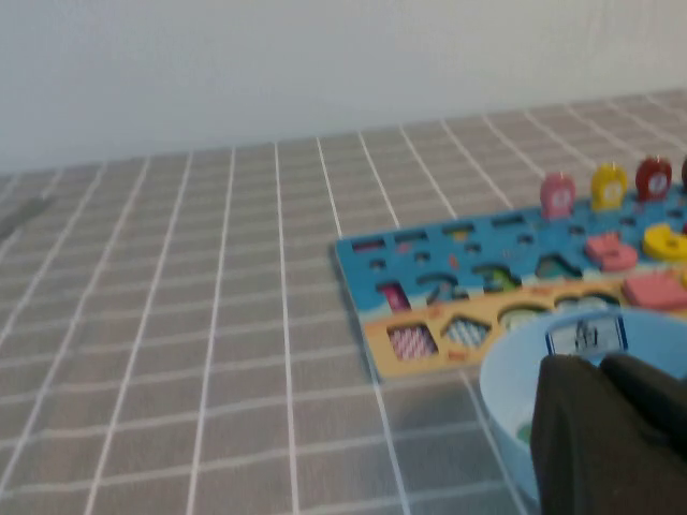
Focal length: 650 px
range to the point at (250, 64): 29.5 inches
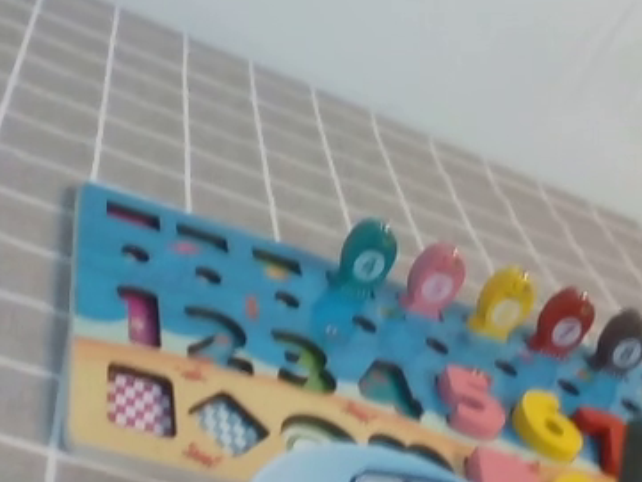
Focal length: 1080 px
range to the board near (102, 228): 19.2 inches
